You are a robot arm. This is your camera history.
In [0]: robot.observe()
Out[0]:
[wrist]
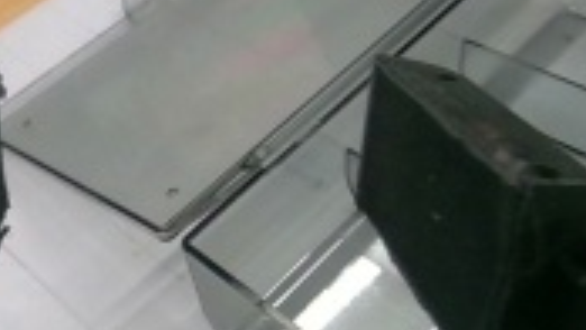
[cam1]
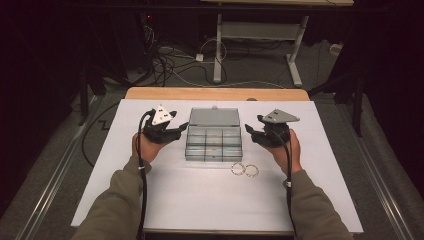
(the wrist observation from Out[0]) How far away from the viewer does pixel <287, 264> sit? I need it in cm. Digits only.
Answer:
21.7
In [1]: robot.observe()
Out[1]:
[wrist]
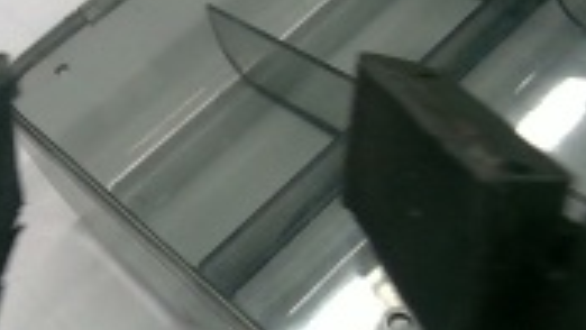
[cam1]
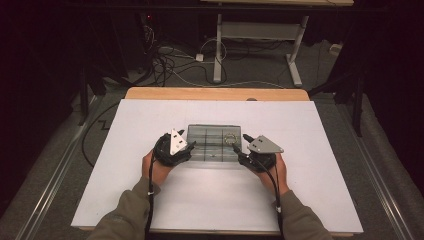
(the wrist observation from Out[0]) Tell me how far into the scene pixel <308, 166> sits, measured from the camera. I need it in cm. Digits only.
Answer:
20.1
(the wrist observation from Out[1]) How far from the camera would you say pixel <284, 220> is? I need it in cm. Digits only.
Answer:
15.6
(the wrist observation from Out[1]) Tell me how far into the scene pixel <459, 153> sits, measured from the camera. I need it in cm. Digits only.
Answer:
8.5
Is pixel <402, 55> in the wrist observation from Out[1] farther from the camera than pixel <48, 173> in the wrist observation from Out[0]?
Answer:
no
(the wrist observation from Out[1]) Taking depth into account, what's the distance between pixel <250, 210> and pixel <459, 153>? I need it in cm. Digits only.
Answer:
10.1
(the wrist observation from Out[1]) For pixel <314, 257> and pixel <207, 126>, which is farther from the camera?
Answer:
pixel <207, 126>
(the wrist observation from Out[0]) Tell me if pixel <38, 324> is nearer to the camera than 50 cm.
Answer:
yes
